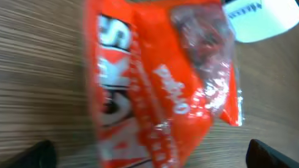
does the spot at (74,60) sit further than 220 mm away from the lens no
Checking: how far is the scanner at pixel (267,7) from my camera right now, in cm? 16.4
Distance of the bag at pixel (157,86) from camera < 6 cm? no
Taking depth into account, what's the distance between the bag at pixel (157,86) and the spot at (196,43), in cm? 3.2
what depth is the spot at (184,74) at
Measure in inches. 3.6
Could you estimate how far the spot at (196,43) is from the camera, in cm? 10.2
